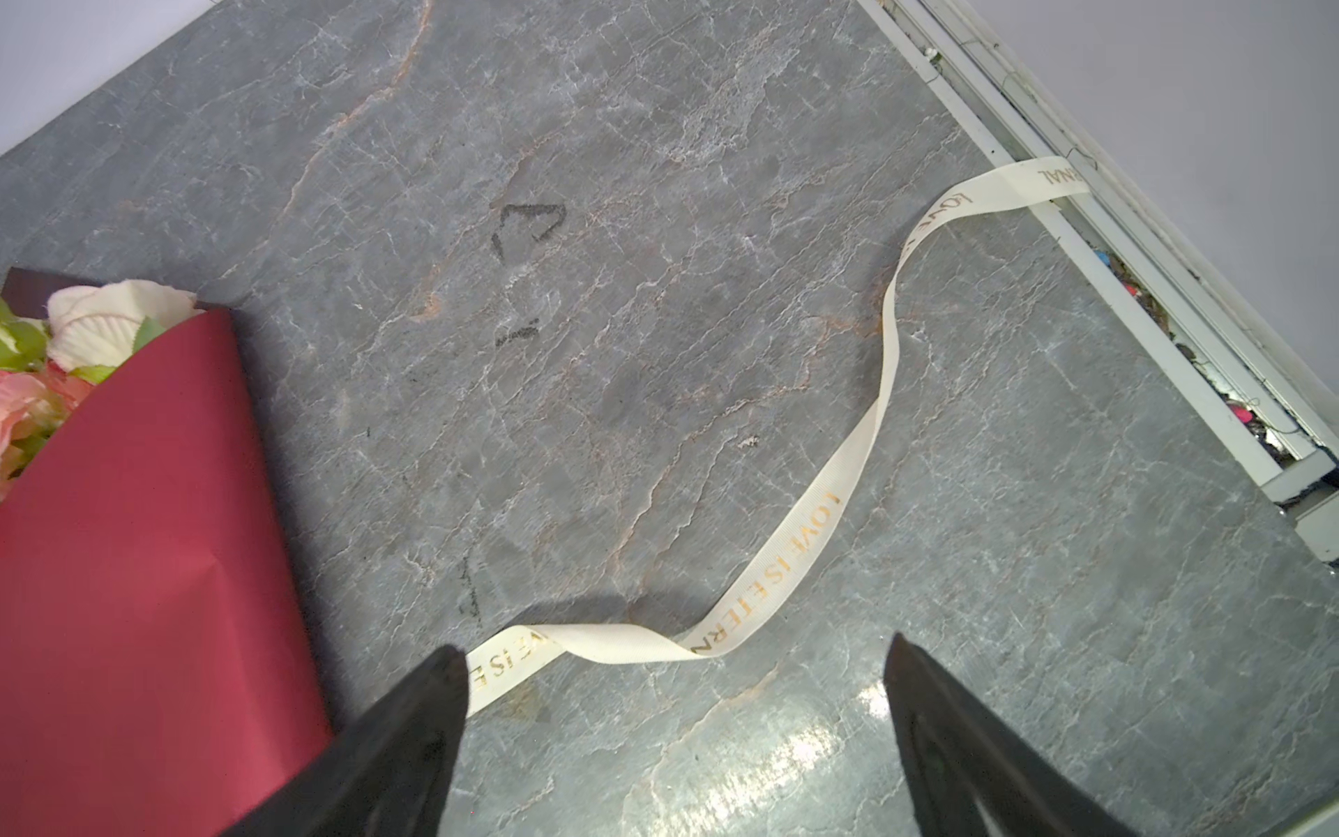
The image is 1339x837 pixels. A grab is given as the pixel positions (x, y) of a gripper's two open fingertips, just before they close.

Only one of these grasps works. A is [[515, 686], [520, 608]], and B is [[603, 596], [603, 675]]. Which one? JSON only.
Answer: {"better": "B", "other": "slips"}

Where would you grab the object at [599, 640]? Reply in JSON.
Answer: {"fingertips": [[596, 674], [598, 596]]}

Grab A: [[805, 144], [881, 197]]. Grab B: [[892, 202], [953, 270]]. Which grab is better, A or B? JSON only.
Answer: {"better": "B", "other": "misses"}

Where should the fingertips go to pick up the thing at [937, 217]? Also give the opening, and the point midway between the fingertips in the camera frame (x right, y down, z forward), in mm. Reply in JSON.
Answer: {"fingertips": [[886, 232], [936, 266]], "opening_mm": 30, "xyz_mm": [122, -74, 244]}

